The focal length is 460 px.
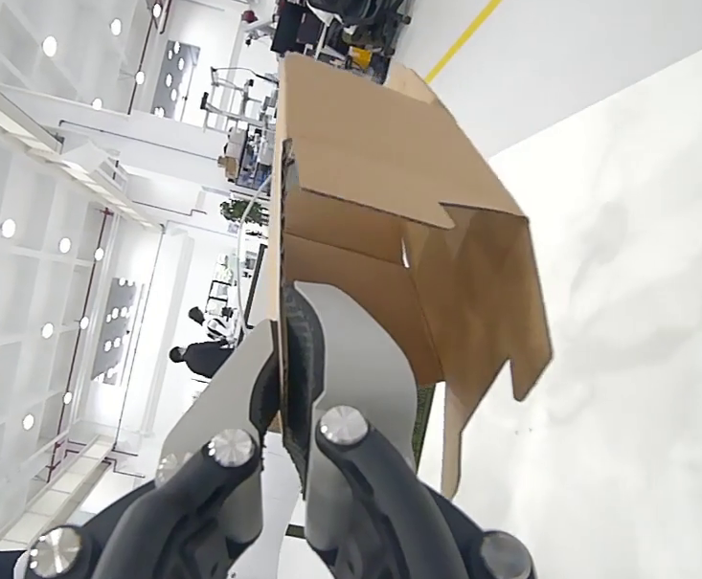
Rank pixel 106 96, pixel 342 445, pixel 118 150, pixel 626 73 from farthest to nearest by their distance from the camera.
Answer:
pixel 106 96, pixel 118 150, pixel 626 73, pixel 342 445

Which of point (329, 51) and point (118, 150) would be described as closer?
point (329, 51)

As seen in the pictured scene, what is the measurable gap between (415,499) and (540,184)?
54.7cm

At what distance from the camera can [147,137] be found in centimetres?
550.9

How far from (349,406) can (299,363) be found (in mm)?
28

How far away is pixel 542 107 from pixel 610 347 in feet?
5.37

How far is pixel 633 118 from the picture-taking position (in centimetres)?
43.9

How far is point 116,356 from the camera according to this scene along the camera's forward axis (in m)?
6.69

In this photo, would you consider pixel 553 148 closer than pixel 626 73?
Yes

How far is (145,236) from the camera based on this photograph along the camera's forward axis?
22.722 feet

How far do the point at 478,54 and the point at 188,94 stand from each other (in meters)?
5.61

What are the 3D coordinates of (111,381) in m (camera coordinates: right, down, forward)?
(-3.746, 1.419, 6.646)

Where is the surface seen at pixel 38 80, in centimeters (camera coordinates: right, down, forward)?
(-362.9, -244.1, 498.0)

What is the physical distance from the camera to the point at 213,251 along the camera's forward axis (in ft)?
22.74

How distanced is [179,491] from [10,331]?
21.882 ft

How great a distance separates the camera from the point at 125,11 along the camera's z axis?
6322 millimetres

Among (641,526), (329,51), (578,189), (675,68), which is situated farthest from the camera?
(329,51)

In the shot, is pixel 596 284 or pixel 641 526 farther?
pixel 596 284

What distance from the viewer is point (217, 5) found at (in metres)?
6.89

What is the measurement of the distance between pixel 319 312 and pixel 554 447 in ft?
1.39

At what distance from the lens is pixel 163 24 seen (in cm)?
688.6

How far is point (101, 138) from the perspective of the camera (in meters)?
5.42

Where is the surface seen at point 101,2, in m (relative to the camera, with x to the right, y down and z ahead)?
(-3.354, -3.881, 5.900)
